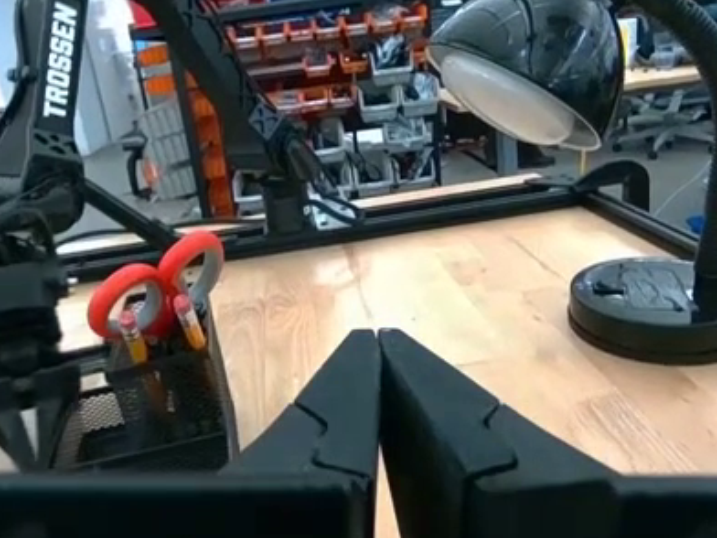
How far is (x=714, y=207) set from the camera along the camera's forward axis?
425 mm

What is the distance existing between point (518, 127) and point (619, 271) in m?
0.18

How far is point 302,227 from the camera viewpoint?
724 mm

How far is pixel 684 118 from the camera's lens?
3.69m

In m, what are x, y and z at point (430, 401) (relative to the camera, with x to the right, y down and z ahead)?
(0.009, 0.016, 0.075)

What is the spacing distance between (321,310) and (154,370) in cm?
28.2

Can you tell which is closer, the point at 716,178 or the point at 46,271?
the point at 46,271

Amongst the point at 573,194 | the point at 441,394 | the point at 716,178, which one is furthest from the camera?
the point at 573,194

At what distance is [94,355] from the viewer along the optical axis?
410 mm

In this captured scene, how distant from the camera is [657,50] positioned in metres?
2.45

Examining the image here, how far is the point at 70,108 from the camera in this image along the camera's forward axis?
1.498ft

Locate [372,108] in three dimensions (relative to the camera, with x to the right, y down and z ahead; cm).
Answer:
(4.6, -58.1, 214.2)

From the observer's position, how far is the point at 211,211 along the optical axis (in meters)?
2.51

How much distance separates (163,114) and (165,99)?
0.06 metres

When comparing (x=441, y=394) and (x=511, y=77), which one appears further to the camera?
(x=511, y=77)

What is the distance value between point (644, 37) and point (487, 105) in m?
2.58

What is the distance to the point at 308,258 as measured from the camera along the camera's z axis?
2.232ft

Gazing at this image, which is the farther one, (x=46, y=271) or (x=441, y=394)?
(x=46, y=271)

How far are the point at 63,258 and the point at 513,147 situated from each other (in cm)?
214.0

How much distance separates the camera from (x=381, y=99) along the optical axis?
2.18 m

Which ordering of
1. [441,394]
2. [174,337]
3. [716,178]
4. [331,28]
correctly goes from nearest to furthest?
[441,394], [174,337], [716,178], [331,28]

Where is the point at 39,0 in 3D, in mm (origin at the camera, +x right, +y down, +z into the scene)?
(-252, -211, 440)

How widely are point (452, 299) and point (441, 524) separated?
0.49 m
